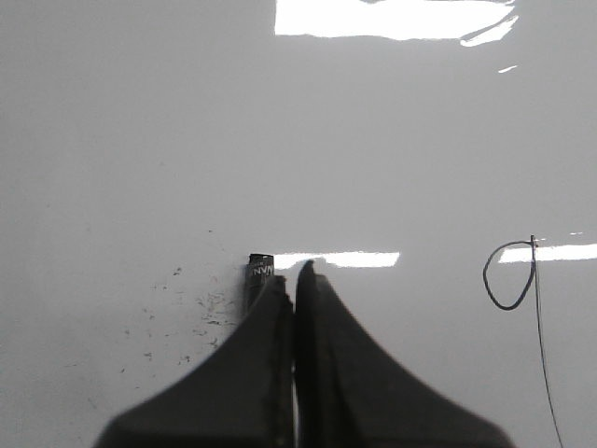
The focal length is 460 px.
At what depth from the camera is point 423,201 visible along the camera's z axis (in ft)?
1.372

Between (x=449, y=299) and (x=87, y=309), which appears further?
(x=449, y=299)

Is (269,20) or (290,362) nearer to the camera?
(290,362)

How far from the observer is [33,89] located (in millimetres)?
381

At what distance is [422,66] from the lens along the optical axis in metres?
0.437

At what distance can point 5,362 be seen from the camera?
349mm

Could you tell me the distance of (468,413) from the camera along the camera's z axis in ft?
0.208

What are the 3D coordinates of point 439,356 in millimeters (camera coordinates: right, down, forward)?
(122, 133, 400)

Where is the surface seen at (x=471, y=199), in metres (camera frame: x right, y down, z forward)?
(0.159, -0.004, 0.425)

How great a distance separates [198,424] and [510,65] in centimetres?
47.9

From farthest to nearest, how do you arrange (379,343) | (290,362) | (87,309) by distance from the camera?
(379,343), (87,309), (290,362)

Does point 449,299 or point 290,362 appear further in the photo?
point 449,299

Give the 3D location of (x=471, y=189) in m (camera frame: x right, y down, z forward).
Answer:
(0.160, -0.012, 0.426)

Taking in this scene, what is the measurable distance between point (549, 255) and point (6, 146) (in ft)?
1.577

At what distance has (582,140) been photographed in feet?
1.470

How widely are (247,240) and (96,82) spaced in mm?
184

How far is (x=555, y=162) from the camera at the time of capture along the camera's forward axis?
441 millimetres

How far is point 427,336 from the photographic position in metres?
0.400

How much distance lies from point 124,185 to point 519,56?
1.279 feet

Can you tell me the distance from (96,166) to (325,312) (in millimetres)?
334

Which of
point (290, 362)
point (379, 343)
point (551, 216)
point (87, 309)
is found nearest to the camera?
point (290, 362)

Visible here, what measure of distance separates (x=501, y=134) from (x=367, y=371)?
0.416m

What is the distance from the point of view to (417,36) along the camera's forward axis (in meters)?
0.441
